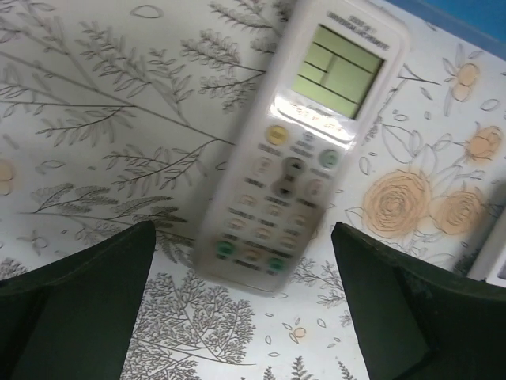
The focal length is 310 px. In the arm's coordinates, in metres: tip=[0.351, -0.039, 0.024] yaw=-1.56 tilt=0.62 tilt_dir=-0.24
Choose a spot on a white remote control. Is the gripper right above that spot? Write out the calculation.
White remote control: at (341, 51)
Spot straight below the gripper: (244, 230)
Error right in the image ≈ 0.037 m
Error up in the image ≈ 0.079 m
Image right, in the arm's axes = (cos(yaw), sin(yaw)) = (cos(-1.56), sin(-1.56)) = (0.011, -1.000)
Image up, in the arm's axes = (-sin(yaw), cos(yaw)) = (1.000, 0.011)
Move = error right × image right + error up × image up = 0.037 × (0.011, -1.000) + 0.079 × (1.000, 0.011) = (0.079, -0.036) m
Target = tip + move = (0.351, -0.039) + (0.079, -0.036) = (0.430, -0.075) m
Length of the move = √(0.079² + (-0.036)²) = 0.087 m
Lined up (within 0.02 m)? 0.087 ≥ 0.02, so no
